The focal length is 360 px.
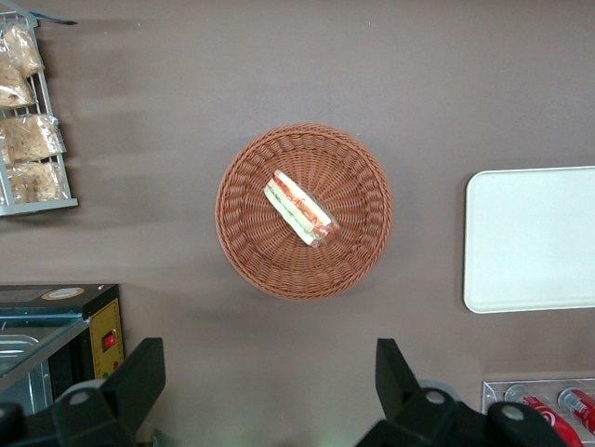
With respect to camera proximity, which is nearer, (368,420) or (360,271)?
(360,271)

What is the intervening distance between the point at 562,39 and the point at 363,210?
1.399 feet

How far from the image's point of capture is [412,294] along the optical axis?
2.132 feet

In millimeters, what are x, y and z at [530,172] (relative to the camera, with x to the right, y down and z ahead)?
(393, -95, 612)

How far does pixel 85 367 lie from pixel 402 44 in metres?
0.710

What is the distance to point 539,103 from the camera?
0.599m

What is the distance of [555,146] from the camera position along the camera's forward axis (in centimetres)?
61.0

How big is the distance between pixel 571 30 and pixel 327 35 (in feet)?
1.298

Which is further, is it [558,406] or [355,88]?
[558,406]

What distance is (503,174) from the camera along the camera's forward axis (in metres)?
0.611

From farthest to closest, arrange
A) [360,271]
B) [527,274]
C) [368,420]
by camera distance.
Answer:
[368,420] > [527,274] > [360,271]

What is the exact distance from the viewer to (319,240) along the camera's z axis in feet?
1.818

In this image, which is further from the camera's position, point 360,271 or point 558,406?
point 558,406

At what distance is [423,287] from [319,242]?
226 millimetres

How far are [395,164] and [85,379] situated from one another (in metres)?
0.625

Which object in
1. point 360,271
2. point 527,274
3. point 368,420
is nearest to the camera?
point 360,271

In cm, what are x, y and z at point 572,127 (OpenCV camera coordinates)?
(46.0, -17.1, 60.6)

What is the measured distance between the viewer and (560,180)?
61.6 cm

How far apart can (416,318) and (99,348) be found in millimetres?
541

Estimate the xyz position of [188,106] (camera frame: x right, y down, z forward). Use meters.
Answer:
(-0.184, -0.200, 0.590)

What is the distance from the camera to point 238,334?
654mm

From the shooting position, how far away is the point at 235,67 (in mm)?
582

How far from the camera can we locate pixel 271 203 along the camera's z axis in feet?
1.978
